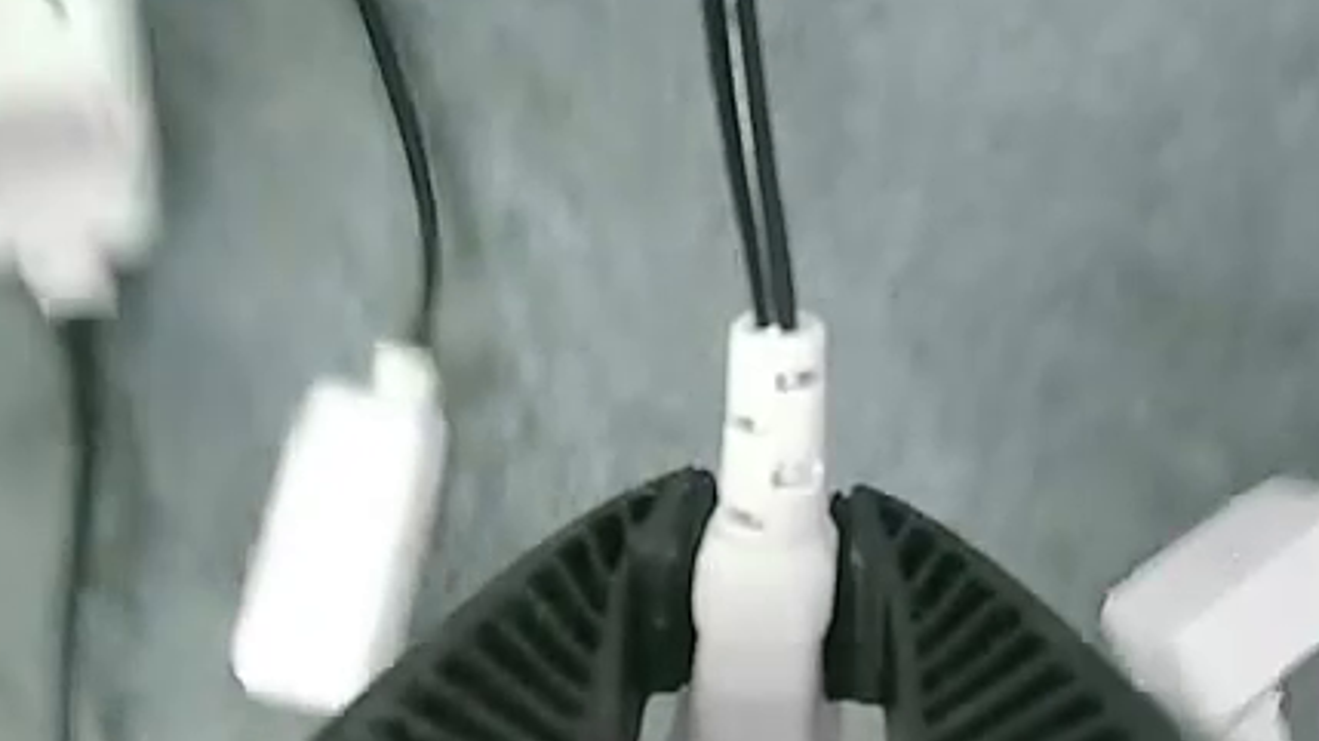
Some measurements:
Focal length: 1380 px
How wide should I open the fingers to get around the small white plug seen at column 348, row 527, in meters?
0.026
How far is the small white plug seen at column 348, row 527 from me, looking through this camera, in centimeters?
22.5
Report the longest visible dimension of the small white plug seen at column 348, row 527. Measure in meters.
0.061
